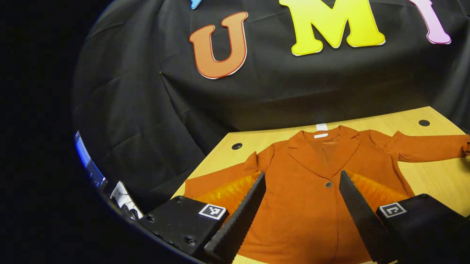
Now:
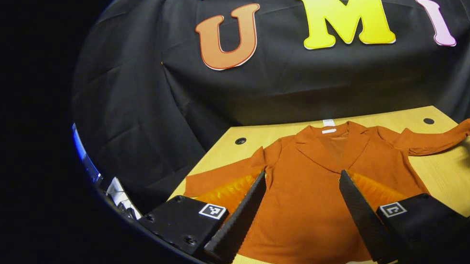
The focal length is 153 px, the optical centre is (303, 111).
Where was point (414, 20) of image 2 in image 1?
[404, 19]
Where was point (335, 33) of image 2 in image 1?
[322, 38]
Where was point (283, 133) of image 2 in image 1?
[276, 138]
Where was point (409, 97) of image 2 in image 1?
[403, 99]
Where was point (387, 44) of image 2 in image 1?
[376, 46]
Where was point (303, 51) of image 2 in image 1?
[291, 58]
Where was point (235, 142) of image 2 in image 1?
[232, 147]
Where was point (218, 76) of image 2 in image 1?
[213, 85]
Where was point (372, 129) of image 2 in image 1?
[363, 133]
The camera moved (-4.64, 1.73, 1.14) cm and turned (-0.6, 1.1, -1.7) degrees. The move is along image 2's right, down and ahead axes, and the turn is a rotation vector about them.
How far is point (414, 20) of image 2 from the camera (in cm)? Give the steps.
Same point in image 1: (404, 19)
Lens distortion: too large to triangulate
Depth by eye ~ 37.9 cm
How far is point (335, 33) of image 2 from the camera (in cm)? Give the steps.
Same point in image 1: (322, 38)
Lens distortion: too large to triangulate
Depth by eye ~ 47.0 cm
